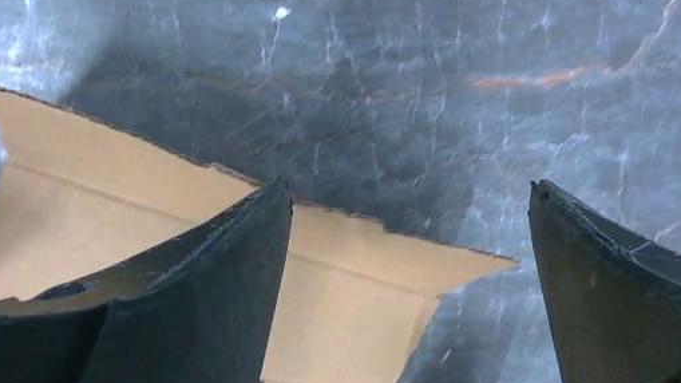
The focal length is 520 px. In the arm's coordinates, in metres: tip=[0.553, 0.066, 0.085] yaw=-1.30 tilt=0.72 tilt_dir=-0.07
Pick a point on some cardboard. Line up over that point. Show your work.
Cardboard: pixel (86, 196)
Where the gripper would land: (361, 140)
Gap right in the image ~ -0.103 m
Gap up in the image ~ -0.015 m
Image right, in the arm's axes = (cos(yaw), sin(yaw)) = (cos(-1.30), sin(-1.30)) = (0.267, -0.964)
Image up, in the arm's axes = (-sin(yaw), cos(yaw)) = (0.964, 0.267)
Move = gap right * image right + gap up * image up = -0.103 * (0.267, -0.964) + (-0.015) * (0.964, 0.267) = (-0.042, 0.095) m
New position = tip + move = (0.553, 0.066) + (-0.042, 0.095) = (0.511, 0.161) m
Length of the move = sqrt((-0.042)**2 + 0.095**2) = 0.104 m
Lined up to begin with (within 0.02 m)? 0.104 >= 0.02, so no
